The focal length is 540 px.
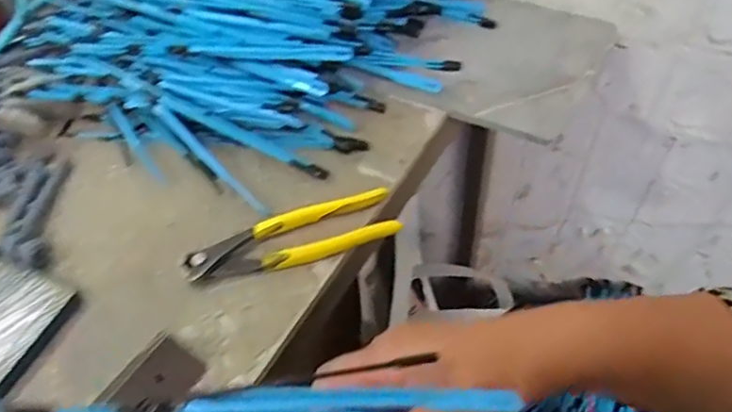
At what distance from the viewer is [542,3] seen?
1.896 ft

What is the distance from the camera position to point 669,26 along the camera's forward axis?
0.532 metres

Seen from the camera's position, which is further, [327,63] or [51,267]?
[327,63]

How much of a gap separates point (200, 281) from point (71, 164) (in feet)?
0.689

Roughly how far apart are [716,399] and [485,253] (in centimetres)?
64.1

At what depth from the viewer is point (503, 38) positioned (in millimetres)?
569

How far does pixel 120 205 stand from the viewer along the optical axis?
46.3cm

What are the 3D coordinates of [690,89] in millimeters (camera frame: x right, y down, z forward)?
(335, -121, 566)

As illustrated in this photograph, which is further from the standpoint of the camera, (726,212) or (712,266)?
(712,266)

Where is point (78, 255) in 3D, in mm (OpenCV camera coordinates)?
(-234, 40, 431)

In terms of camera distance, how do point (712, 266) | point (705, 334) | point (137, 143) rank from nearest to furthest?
1. point (705, 334)
2. point (137, 143)
3. point (712, 266)

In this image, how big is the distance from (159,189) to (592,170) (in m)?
0.531

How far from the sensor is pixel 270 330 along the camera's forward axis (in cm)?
37.6

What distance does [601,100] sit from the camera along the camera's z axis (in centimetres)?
62.9

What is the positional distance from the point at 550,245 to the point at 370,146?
0.475 m

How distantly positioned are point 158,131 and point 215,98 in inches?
2.71

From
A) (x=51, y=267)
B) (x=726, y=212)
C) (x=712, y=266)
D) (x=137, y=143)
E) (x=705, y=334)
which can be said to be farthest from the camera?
(x=712, y=266)

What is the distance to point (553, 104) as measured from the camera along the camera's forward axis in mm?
505

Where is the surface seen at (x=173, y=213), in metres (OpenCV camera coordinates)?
(-0.165, 0.006, 0.455)

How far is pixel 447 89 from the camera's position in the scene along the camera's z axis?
506 millimetres

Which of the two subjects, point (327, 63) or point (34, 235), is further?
point (327, 63)

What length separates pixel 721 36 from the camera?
0.514m

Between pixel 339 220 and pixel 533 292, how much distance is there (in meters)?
0.633
